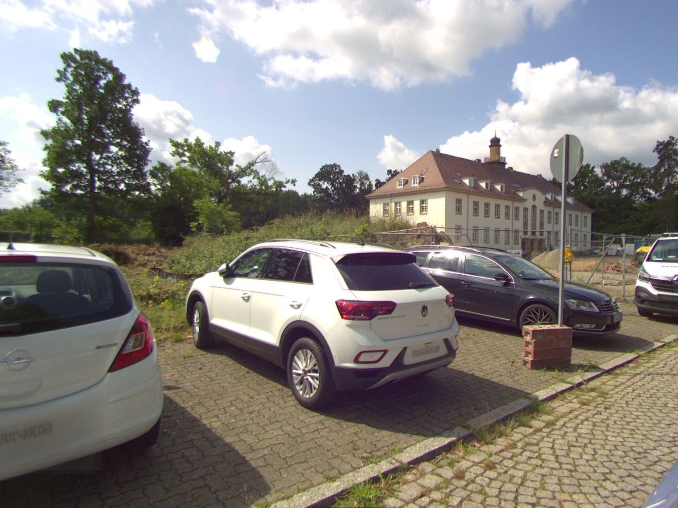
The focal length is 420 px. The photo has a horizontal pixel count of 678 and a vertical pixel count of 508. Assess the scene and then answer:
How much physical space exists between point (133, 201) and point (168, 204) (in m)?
3.88

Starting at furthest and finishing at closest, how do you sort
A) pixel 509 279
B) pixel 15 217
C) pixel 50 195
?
1. pixel 15 217
2. pixel 50 195
3. pixel 509 279

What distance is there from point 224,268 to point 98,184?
180ft

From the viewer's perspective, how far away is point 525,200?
70287mm

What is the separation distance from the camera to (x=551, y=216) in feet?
253

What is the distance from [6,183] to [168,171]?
1711 cm

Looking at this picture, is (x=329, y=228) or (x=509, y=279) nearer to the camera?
(x=509, y=279)

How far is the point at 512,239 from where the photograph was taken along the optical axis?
68.7 metres

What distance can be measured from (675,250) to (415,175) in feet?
178

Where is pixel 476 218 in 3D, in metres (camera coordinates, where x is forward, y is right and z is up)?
(62.39, 20.70, 5.13)

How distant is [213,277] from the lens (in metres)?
5.78

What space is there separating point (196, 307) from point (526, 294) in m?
5.32

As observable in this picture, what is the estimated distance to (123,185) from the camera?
47629mm

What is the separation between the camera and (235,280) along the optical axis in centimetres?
527

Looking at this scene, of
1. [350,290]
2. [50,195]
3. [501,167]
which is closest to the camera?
[350,290]

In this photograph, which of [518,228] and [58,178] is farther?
[518,228]

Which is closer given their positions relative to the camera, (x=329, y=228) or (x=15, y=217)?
(x=329, y=228)

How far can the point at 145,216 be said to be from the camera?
50852 mm

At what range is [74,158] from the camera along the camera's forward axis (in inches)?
1770

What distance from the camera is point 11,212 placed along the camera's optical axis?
4888 cm

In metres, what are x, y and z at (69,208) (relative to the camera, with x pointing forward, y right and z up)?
(47.44, -29.50, 4.83)

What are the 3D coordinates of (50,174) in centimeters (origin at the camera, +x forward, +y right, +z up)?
(4632, -3083, 822)

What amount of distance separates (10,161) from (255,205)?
37.8 metres
